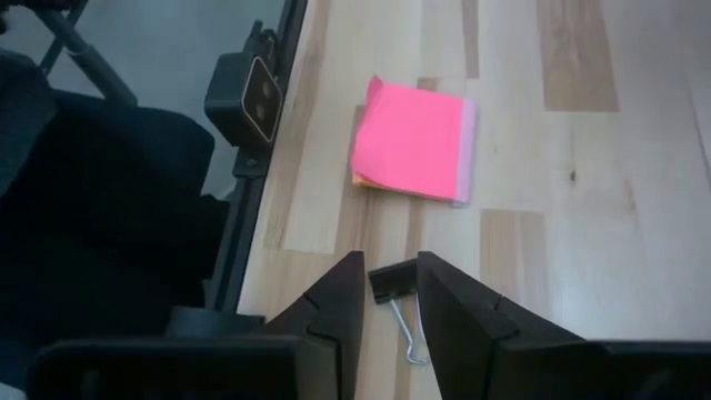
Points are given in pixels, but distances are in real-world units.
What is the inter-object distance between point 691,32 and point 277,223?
1.044 ft

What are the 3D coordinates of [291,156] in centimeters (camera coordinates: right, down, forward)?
(-4.6, -3.3, 25.3)

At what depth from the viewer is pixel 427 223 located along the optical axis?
0.223m

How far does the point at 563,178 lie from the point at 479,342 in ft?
0.645

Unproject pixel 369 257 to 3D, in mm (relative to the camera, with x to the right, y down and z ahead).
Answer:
(7, 33, 220)

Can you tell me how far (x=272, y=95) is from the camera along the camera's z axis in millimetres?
245

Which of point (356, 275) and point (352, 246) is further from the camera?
point (352, 246)

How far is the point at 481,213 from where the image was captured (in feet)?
0.726

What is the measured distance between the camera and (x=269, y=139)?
244 mm

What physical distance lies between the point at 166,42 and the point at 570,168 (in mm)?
1544

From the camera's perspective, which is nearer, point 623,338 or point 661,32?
point 623,338

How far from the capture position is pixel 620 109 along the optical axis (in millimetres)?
237

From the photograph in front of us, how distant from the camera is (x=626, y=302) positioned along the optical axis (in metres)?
0.193

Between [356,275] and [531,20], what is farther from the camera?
[531,20]

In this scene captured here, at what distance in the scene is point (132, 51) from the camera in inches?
53.98

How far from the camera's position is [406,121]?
0.237 metres

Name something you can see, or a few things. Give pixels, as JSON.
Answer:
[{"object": "wire handle", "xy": [410, 338]}]

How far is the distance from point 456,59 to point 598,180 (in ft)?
0.424
